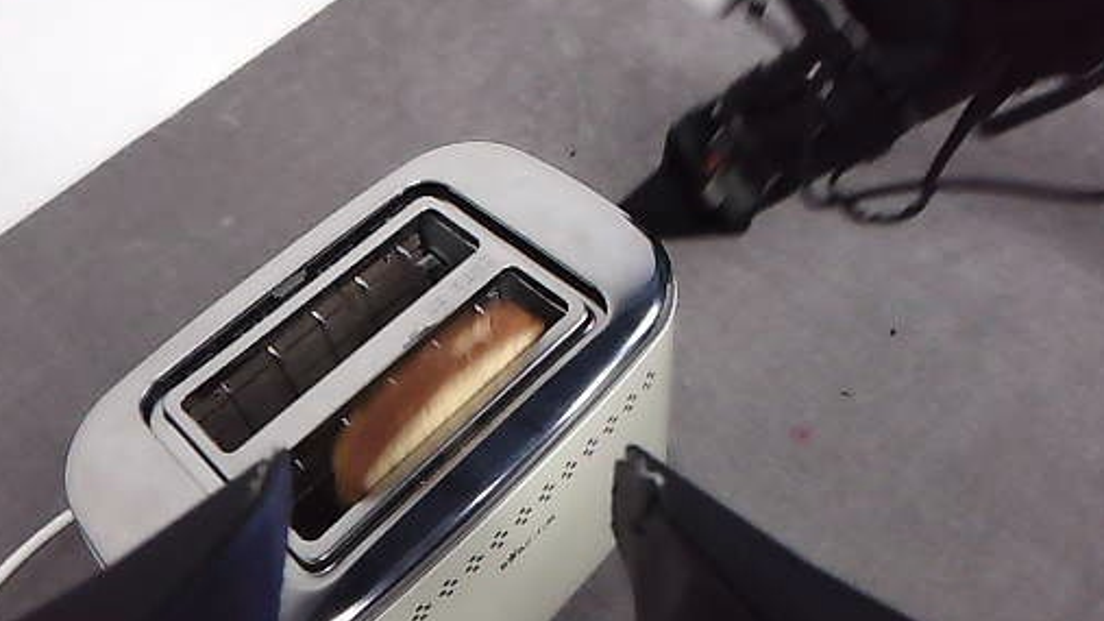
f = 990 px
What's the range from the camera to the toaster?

35.9 cm

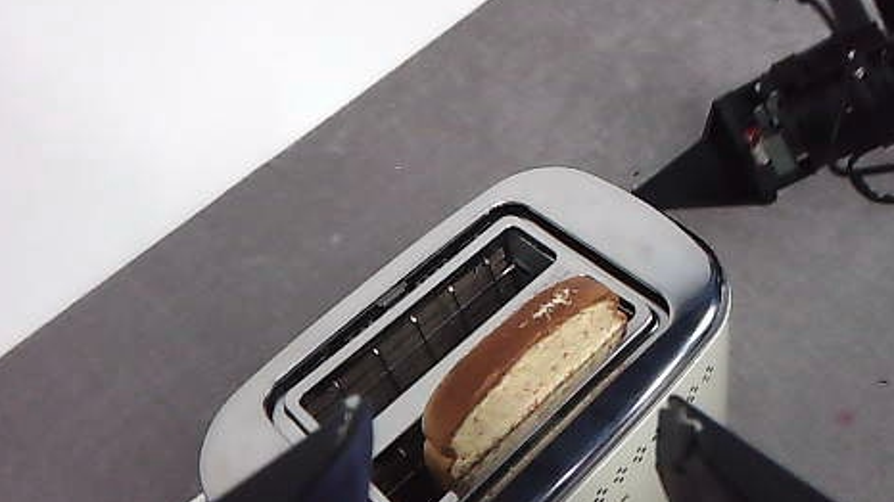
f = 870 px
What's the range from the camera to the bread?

36.1 cm

